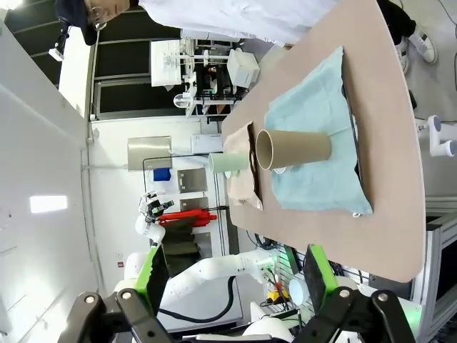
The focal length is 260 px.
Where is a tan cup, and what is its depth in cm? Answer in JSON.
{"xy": [280, 149], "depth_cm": 51.0}
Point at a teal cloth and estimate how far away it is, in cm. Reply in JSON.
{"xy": [313, 106], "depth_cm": 60.8}
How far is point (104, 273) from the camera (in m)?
4.196
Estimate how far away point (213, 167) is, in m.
1.050
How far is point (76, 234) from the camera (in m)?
3.410
